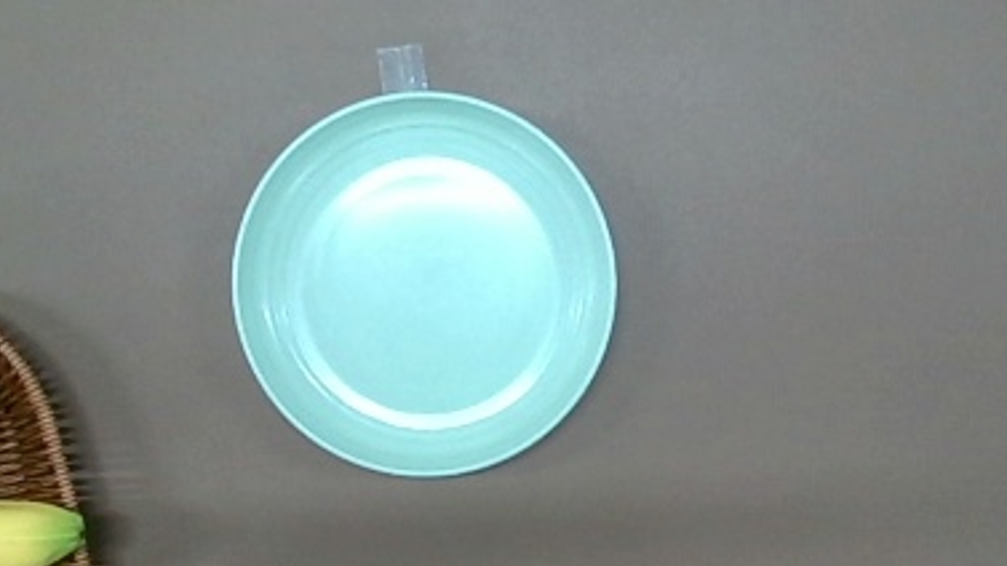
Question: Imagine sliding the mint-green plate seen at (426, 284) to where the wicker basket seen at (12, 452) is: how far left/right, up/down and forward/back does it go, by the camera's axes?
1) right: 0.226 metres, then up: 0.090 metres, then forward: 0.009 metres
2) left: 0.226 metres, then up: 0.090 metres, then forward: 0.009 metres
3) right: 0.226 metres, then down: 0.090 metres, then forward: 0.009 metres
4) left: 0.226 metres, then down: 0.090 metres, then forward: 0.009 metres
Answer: 4

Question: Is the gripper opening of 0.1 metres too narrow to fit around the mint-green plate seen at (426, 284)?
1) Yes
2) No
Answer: 1

